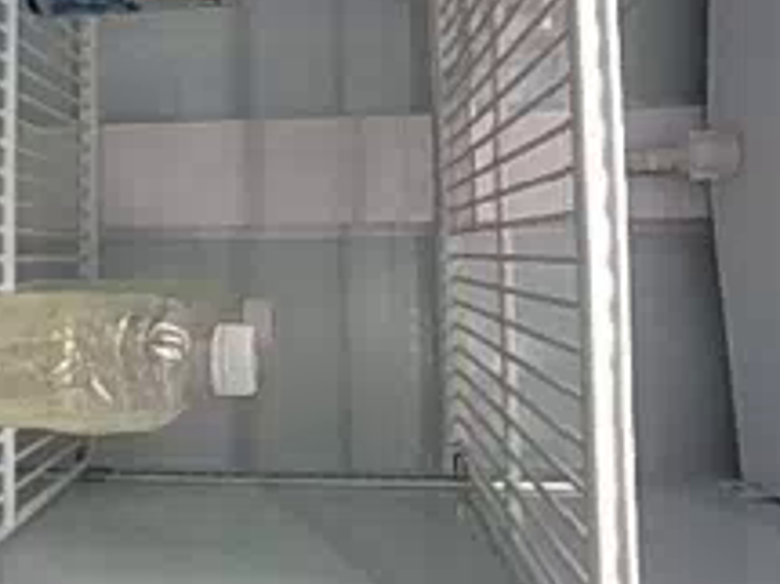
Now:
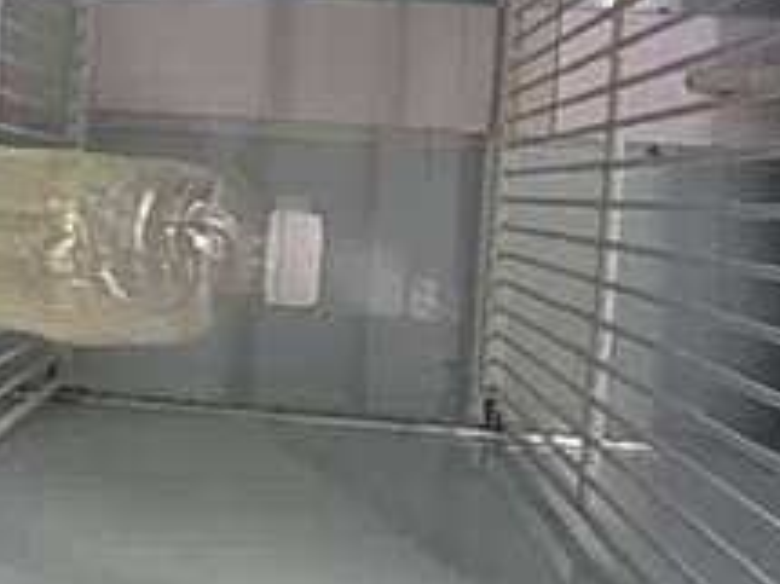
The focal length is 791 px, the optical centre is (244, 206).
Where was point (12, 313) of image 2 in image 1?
[30, 416]
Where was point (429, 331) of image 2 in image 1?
[404, 396]
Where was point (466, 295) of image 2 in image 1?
[432, 361]
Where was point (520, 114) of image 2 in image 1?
[458, 205]
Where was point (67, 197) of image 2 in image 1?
[63, 330]
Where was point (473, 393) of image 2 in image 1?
[444, 448]
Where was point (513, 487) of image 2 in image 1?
[468, 529]
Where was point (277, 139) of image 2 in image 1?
[258, 241]
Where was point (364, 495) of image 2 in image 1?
[337, 542]
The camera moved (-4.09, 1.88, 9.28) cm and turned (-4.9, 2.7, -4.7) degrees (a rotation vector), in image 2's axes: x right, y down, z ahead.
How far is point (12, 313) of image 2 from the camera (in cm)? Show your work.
In image 1: (30, 416)
Lens distortion: small
Corrected for the turn = (30, 416) rotated by (4.9, -2.7, 4.7) degrees = (-20, 328)
Parallax in x = -20 - 12 = -32 px
Pixels from centre = -20 - 244 = -264 px
Depth = (focal length × move right - pixels from centre × move ahead) / parallax = (791 × (-4.09) - (-264) × 9.28) / (-32) = (-3235.19 - (-2449.92)) / (-32) = -785.27 / (-32) = 24.5 cm
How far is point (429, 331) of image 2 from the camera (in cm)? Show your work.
In image 1: (404, 396)
Lens distortion: small
Corrected for the turn = (404, 396) rotated by (4.9, -2.7, 4.7) degrees = (350, 335)
Parallax in x = 350 - 429 = -79 px
Pixels from centre = 350 - 244 = 106 px
Depth = (focal length × move right - pixels from centre × move ahead) / parallax = (791 × (-4.09) - 106 × 9.28) / (-79) = (-3235.19 - 983.68) / (-79) = -4218.87 / (-79) = 53.4 cm
